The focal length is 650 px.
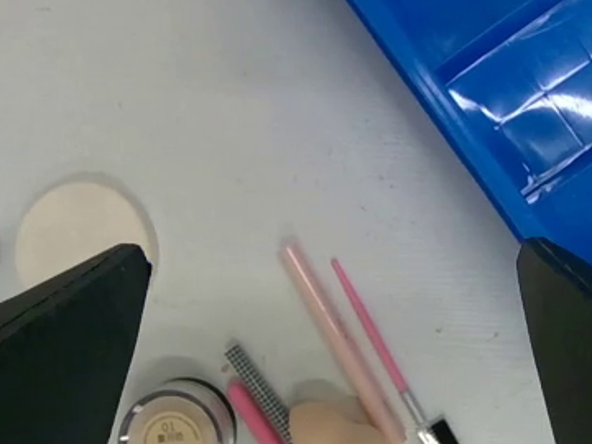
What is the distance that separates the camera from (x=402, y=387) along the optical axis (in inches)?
14.95

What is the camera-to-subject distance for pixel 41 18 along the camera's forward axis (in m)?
0.418

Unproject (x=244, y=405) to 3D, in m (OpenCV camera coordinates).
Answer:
(-0.029, 0.106, 0.392)

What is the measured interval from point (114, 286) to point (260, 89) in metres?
0.274

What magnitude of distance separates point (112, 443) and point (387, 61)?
0.284 m

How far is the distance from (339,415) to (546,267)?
0.883 feet

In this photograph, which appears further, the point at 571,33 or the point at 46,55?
the point at 46,55

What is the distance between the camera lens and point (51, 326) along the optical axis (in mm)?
109

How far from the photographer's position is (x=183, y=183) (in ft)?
1.322

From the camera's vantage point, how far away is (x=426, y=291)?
0.377m

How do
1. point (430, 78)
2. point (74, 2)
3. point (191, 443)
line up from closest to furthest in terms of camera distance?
point (430, 78) → point (191, 443) → point (74, 2)

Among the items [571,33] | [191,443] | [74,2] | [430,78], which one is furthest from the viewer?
[74,2]

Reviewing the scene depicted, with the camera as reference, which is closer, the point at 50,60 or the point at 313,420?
the point at 313,420

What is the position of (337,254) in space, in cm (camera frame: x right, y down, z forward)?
(2.5, 1.9, 38.7)

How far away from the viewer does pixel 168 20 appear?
0.403 metres

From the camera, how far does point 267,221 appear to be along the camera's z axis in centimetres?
39.4

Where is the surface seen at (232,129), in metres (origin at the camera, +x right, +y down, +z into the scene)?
(-0.038, -0.057, 0.397)

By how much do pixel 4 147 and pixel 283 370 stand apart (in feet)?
0.739

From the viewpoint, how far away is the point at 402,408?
1.252ft

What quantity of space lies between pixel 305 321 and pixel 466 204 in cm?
11.7

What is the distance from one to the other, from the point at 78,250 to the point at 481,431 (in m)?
0.264

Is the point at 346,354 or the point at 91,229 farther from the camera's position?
the point at 91,229

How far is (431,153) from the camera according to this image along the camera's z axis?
0.375 metres
